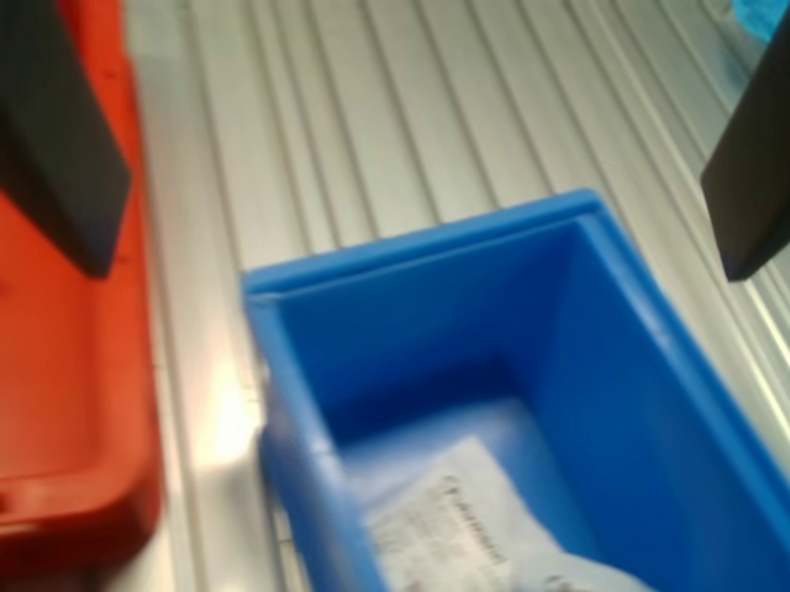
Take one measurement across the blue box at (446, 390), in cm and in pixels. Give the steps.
Physical size ≈ 16.1 cm
Opposite edges: (272, 390), (725, 390)
Apparent size = 725 - 272 = 453 px
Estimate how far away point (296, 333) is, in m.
0.28
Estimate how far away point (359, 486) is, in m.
0.35
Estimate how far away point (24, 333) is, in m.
0.36
